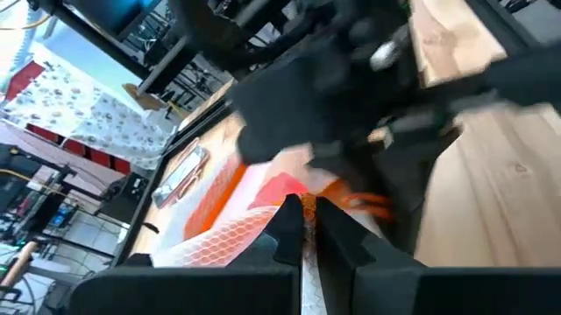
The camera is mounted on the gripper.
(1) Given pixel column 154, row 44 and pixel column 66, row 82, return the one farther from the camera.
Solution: Pixel column 66, row 82
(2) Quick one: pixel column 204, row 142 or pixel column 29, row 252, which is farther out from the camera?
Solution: Pixel column 29, row 252
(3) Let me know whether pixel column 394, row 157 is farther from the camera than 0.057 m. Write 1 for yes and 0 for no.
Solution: 1
